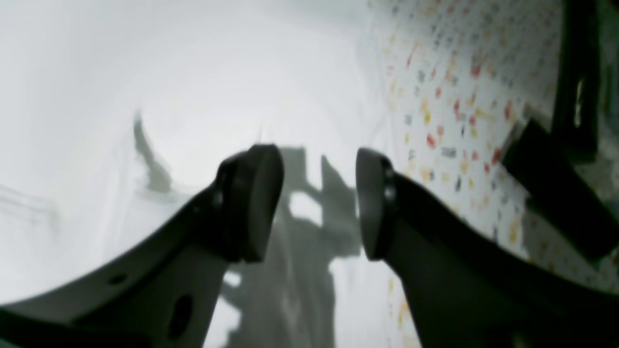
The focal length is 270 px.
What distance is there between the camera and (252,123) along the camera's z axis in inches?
9.59

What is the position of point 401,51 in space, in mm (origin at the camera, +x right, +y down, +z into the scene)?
(105, -140, 302)

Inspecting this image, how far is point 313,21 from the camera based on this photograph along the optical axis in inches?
10.82

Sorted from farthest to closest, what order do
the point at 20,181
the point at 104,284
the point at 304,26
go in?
the point at 304,26
the point at 20,181
the point at 104,284

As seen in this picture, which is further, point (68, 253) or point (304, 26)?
point (304, 26)

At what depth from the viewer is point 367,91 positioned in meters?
0.285

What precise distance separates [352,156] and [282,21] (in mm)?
152

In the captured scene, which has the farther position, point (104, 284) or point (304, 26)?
point (304, 26)

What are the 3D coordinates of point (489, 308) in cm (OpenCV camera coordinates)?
(3.5, 2.6, 5.1)

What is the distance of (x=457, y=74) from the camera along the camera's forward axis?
321mm

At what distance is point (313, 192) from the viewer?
25.3cm

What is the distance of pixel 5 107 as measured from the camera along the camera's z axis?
0.189 metres

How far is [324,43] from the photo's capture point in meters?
0.276

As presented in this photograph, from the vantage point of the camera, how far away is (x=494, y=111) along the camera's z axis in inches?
13.09

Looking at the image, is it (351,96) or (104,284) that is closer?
(104,284)

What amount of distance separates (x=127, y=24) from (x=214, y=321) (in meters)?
0.258

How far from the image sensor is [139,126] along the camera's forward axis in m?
0.215

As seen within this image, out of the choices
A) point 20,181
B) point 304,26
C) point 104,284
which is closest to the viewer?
point 104,284

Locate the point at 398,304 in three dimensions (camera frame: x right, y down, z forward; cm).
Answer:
(8.7, 12.8, 25.9)

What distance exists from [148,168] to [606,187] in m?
0.557

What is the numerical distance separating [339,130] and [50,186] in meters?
0.239

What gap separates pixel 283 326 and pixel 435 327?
0.628ft

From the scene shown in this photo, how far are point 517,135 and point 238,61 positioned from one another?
1.150ft
